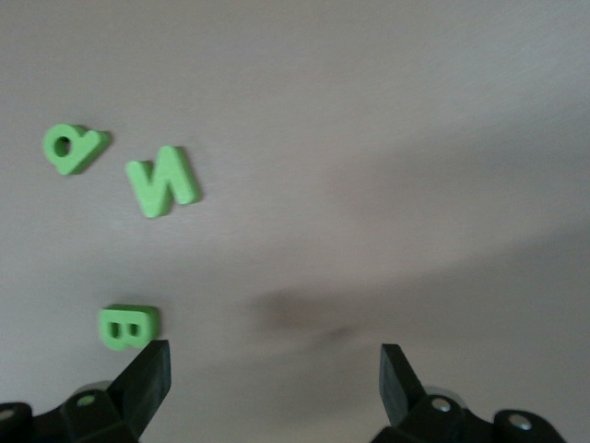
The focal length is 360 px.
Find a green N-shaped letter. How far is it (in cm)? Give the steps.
Position in the image: (167, 180)
Opposite edges: (134, 193), (190, 169)
Apparent size = √((190 − 134)² + (193 − 169)²) = 61 px
Real size ≈ 3.2 cm
Depth = focal length × real size / apparent size = 360 × 3.2 / 61 = 18.9 cm
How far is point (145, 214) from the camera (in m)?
0.194
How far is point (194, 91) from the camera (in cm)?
18.6
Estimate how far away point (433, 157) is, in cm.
17.3
